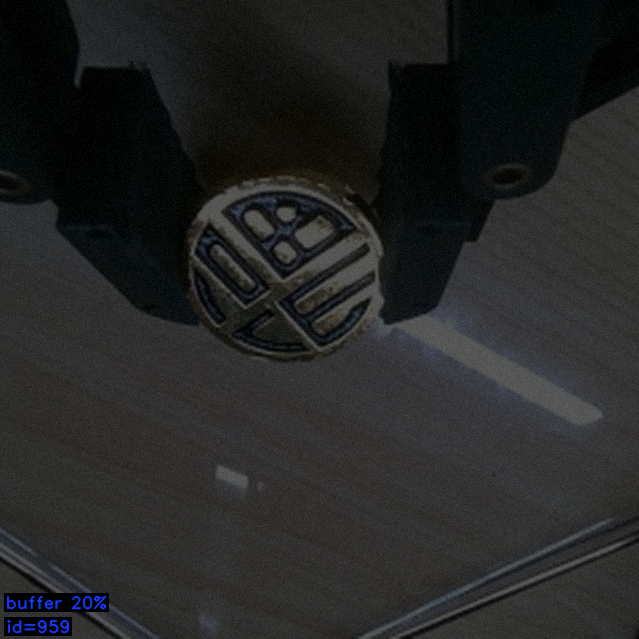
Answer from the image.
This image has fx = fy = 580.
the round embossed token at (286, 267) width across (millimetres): 29
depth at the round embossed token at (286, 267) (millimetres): 88
